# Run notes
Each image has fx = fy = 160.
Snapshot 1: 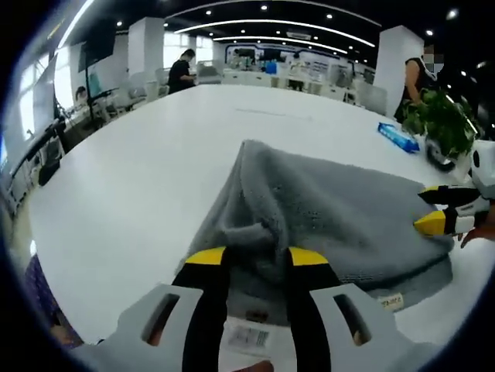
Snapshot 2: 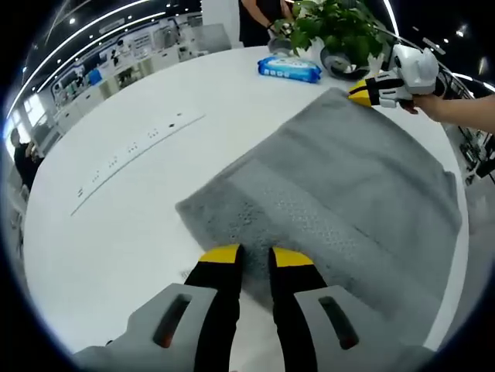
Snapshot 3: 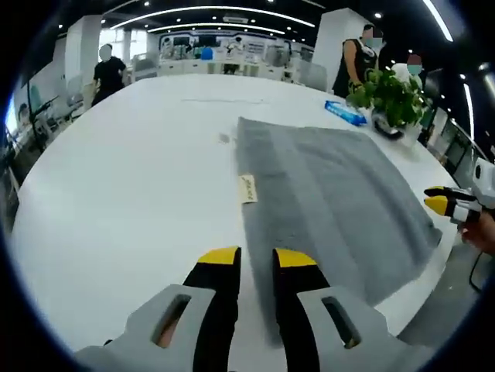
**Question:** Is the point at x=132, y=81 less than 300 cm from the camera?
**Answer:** Yes

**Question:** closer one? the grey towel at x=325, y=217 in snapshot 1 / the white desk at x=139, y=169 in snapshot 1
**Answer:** The grey towel

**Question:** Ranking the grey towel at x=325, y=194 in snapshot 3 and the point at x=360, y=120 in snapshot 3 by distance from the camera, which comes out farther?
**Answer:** The point at x=360, y=120 in snapshot 3

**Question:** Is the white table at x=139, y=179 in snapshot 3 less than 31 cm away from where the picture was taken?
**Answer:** Yes

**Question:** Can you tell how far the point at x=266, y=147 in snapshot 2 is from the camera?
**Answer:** 18.8 cm

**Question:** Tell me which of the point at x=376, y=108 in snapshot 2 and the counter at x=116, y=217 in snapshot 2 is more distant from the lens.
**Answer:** The point at x=376, y=108 in snapshot 2

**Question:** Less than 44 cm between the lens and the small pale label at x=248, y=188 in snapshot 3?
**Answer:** Yes

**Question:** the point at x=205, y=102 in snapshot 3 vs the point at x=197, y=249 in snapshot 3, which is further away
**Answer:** The point at x=205, y=102 in snapshot 3

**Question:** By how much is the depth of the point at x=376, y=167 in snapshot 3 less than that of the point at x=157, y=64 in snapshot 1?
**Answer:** 220.3 cm

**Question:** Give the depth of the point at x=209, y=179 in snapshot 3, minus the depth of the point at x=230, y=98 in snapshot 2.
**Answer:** -8.9 cm

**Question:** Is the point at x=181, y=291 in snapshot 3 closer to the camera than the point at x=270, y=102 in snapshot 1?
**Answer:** Yes

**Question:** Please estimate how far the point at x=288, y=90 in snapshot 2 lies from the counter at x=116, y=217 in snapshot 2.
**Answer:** 36.5 cm

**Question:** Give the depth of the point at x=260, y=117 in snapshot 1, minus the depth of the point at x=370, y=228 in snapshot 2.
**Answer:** 26.8 cm

